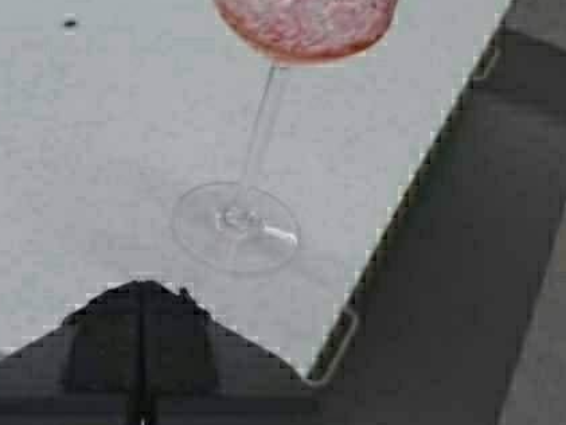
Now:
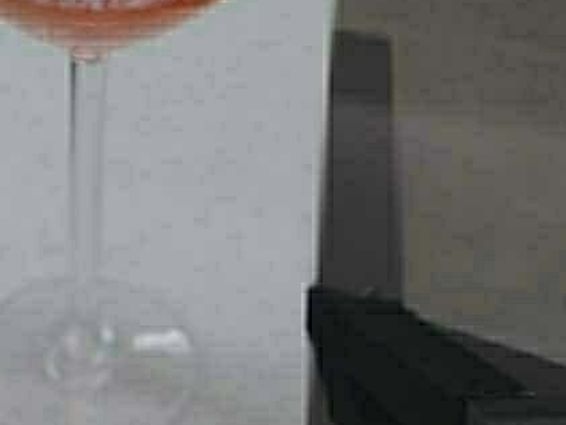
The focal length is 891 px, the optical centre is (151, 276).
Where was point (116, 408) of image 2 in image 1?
[246, 255]
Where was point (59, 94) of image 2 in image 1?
[264, 70]
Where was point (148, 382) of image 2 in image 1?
[268, 248]
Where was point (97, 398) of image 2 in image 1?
[237, 248]
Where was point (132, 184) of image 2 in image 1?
[294, 138]
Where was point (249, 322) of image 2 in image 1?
[338, 233]
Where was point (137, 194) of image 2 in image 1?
[295, 145]
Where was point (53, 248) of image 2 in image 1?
[234, 163]
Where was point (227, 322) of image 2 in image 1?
[325, 230]
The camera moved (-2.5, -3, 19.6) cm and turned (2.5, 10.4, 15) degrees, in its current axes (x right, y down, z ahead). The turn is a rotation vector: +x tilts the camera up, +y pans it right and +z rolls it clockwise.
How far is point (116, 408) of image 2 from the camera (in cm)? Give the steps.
In image 1: (246, 255)
Lens distortion: small
With the camera's turn undone = (246, 255) rotated by (-2.5, -10.4, -15) degrees = (82, 291)
Parallax in y = 291 − 408 = -117 px
Pixels from centre = 291 − 276 = 15 px
Depth = (focal length × move down − pixels from centre × move ahead) / parallax = (891 × (-3) − 15 × 19.6) / (-117) = (-2673 − 294) / (-117) = -2967 / (-117) = 25.4 cm
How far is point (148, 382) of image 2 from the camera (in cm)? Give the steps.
In image 1: (268, 248)
Lens distortion: small
With the camera's turn undone = (268, 248) rotated by (-2.5, -10.4, -15) degrees = (101, 279)
Parallax in y = 279 − 382 = -103 px
Pixels from centre = 279 − 276 = 3 px
Depth = (focal length × move down − pixels from centre × move ahead) / parallax = (891 × (-3) − 3 × 19.6) / (-103) = (-2673 − 58.8) / (-103) = -2731.8 / (-103) = 26.5 cm
